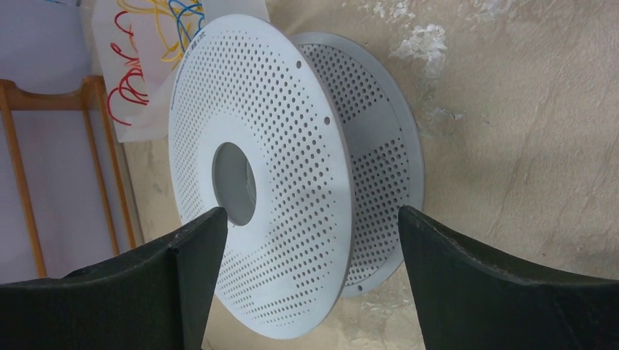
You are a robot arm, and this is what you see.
Q1. Project the fingertip-to-white perforated plastic spool at pixel column 381, row 134 vector onto the approach axis: how long is it?
[a] 6.0 centimetres
[b] 3.2 centimetres
A1. [a]

Q2. lateral offset of the white perforated plastic spool at pixel column 381, row 134 from the end effector's fingertips.
[a] right: 4.2 centimetres
[b] left: 4.2 centimetres
A2. [a]

